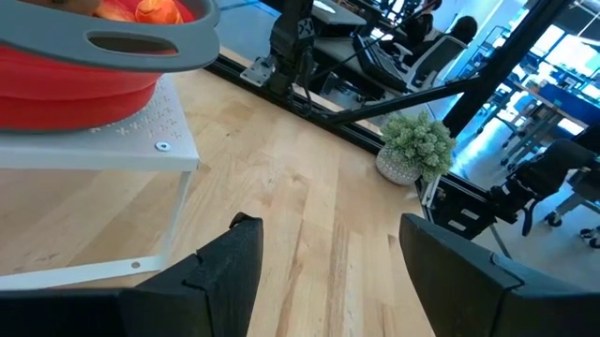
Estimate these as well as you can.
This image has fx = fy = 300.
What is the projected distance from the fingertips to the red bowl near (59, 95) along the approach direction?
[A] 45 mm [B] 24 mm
[A] 45 mm

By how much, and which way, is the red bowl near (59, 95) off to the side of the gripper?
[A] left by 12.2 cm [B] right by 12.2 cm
[A] left by 12.2 cm

